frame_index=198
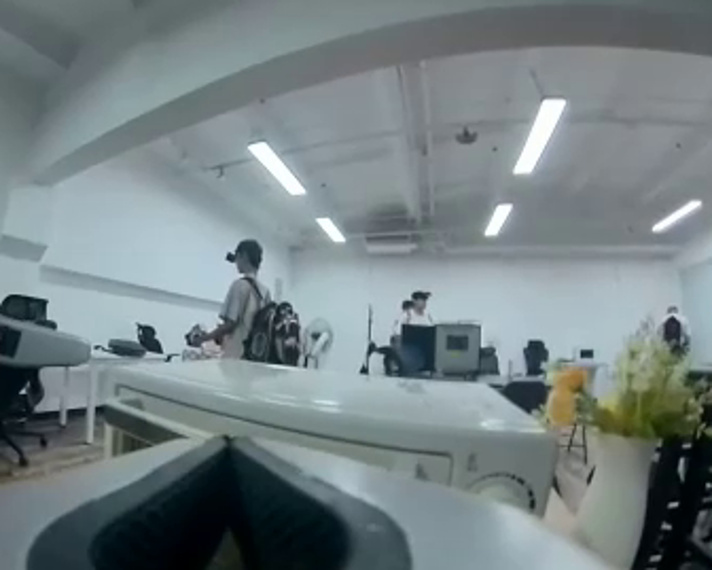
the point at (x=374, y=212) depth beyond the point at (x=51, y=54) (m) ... 4.40
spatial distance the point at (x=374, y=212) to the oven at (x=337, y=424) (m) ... 5.71
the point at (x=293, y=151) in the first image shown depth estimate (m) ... 3.61
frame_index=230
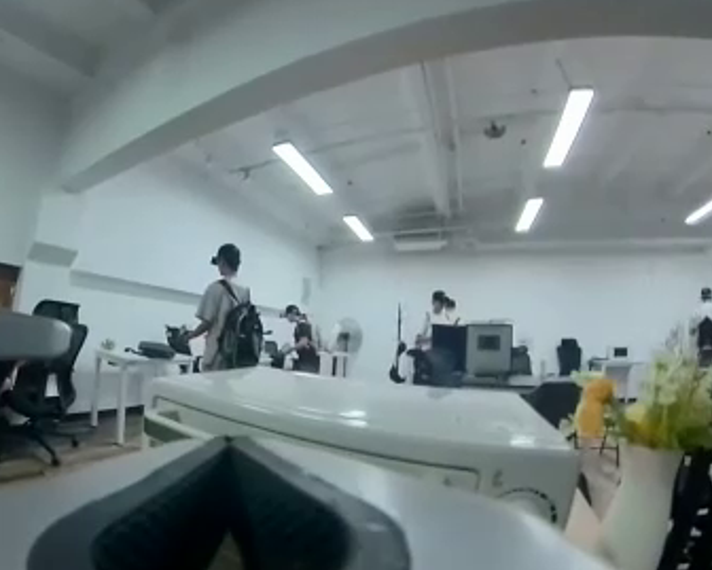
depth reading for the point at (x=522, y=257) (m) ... 5.39
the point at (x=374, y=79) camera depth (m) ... 2.80
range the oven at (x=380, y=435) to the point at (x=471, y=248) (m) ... 5.76
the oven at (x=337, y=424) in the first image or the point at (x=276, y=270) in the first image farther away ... point at (x=276, y=270) in the first image
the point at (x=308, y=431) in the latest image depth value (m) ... 0.26
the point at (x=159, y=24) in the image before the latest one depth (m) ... 1.32
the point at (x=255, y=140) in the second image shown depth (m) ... 3.39
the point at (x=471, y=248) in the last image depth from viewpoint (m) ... 5.62
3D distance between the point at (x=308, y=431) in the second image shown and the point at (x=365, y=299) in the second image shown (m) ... 5.66
